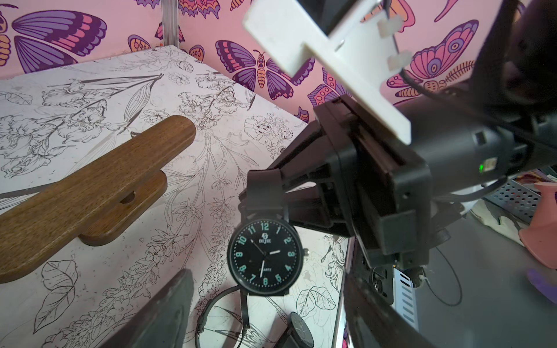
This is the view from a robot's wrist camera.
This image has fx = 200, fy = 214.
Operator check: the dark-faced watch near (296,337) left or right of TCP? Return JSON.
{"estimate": "right"}
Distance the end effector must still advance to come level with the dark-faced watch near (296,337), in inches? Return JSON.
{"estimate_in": 2.3}
